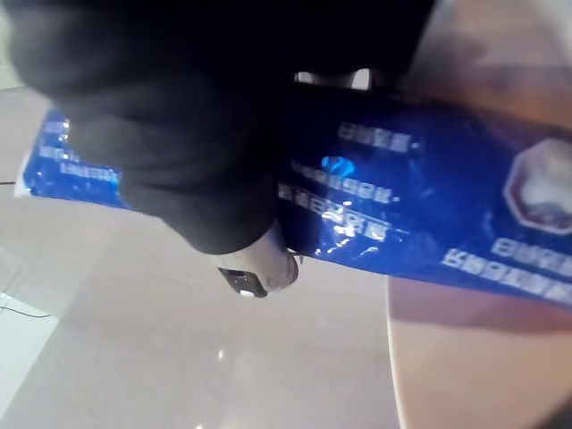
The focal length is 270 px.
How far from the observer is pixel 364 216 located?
0.255 ft

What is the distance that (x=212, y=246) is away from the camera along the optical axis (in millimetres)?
76

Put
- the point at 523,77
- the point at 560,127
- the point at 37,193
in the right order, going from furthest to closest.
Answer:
1. the point at 37,193
2. the point at 523,77
3. the point at 560,127

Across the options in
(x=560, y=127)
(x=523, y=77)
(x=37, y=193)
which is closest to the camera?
(x=560, y=127)

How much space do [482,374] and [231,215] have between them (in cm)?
9.1

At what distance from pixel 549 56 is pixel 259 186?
0.113 metres

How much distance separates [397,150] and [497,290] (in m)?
0.046

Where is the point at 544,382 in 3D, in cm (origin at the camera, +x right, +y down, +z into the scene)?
(7.5, 4.5, 7.4)

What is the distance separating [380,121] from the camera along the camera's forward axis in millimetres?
76

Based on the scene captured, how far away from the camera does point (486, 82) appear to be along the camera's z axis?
0.095 m

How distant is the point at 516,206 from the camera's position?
67 mm

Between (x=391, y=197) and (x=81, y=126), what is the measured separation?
0.072 meters

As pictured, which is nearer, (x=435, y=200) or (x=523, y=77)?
(x=435, y=200)

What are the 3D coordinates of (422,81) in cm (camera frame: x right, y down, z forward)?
(5.2, -5.2, 10.0)

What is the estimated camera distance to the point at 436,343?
9.1cm

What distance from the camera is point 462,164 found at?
0.070 m

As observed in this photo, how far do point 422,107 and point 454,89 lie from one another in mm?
37

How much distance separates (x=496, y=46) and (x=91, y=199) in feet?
0.530

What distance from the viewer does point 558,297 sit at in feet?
0.222

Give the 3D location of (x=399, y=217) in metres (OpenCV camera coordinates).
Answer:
(0.033, -0.002, 0.075)

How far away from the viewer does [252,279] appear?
0.092 m

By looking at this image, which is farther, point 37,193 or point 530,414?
point 37,193
